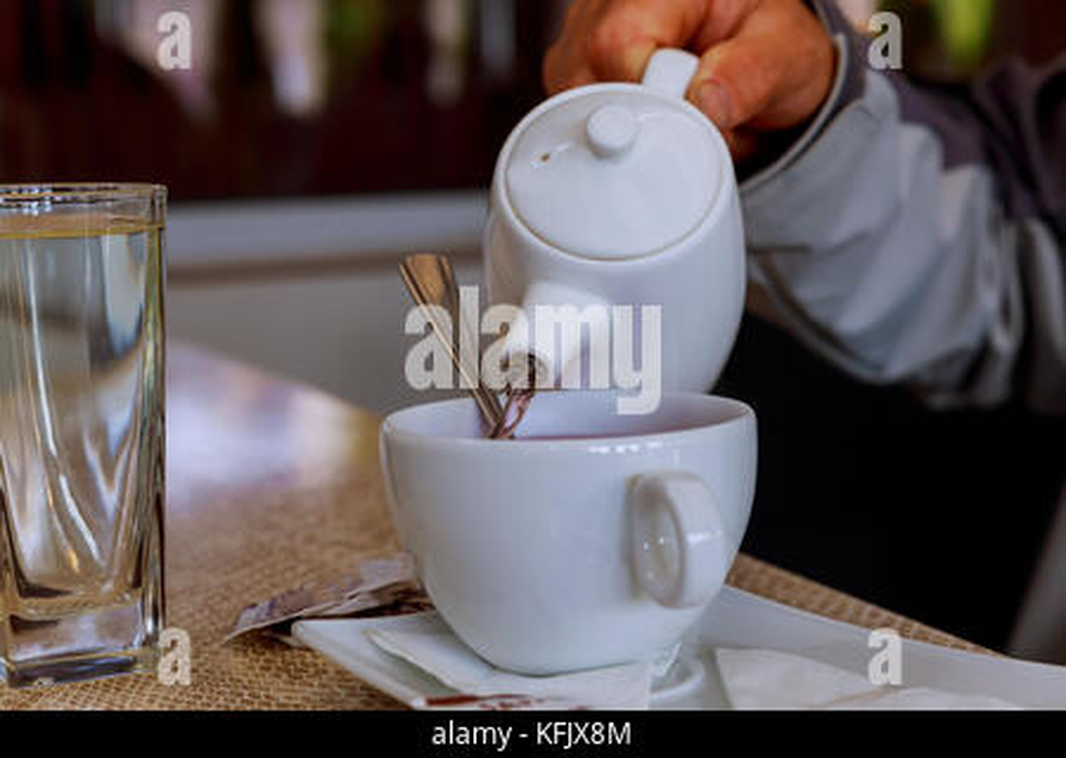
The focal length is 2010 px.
To grasp the white teapot, the gripper must open about 7.5 centimetres.
The white napkin at (825, 688) lies at a distance from the paper tea bag wrapper at (332, 598) of about 15.6 centimetres.
The camera sees the paper tea bag wrapper at (332, 598) at a depth of 59.3 centimetres.
The white teacup sits 51.0 centimetres from the camera.
The teapot lid measures 6.2 centimetres across.
The white teacup is approximately 8.9 centimetres in width.
